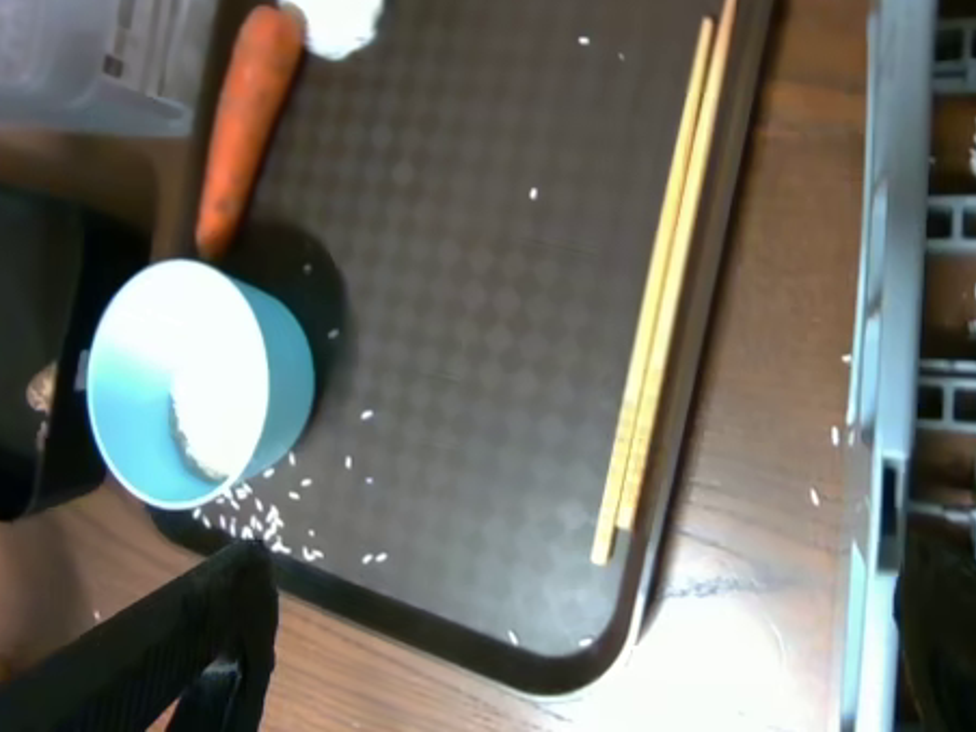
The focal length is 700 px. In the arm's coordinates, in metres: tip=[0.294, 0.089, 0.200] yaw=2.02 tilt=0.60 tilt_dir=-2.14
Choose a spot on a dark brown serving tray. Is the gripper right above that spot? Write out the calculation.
Dark brown serving tray: pixel (452, 234)
Where the gripper would land: (760, 459)
Gap right in the picture ~ -0.145 m
Gap up in the picture ~ 0.103 m
Picture right, in the arm's axes = (cos(yaw), sin(yaw)) = (cos(2.02), sin(2.02)) = (-0.434, 0.901)
Picture up, in the arm's axes = (-sin(yaw), cos(yaw)) = (-0.901, -0.434)
Move = gap right * picture right + gap up * picture up = -0.145 * (-0.434, 0.901) + 0.103 * (-0.901, -0.434) = (-0.030, -0.175) m
Target = tip + move = (0.294, 0.089) + (-0.030, -0.175) = (0.264, -0.086) m
Length of the move = sqrt((-0.030)**2 + (-0.175)**2) = 0.178 m
Lined up (within 0.02 m)? 0.178 >= 0.02, so no
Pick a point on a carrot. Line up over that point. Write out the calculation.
Carrot: pixel (268, 44)
Where the gripper would land: (760, 459)
Gap right in the picture ~ -0.240 m
Gap up in the picture ~ 0.202 m
Picture right, in the arm's axes = (cos(yaw), sin(yaw)) = (cos(2.02), sin(2.02)) = (-0.434, 0.901)
Picture up, in the arm's axes = (-sin(yaw), cos(yaw)) = (-0.901, -0.434)
Move = gap right * picture right + gap up * picture up = -0.240 * (-0.434, 0.901) + 0.202 * (-0.901, -0.434) = (-0.078, -0.304) m
Target = tip + move = (0.294, 0.089) + (-0.078, -0.304) = (0.216, -0.215) m
Length of the move = sqrt((-0.078)**2 + (-0.304)**2) = 0.314 m
Lined up before the move (within 0.02 m)? 0.314 >= 0.02, so no
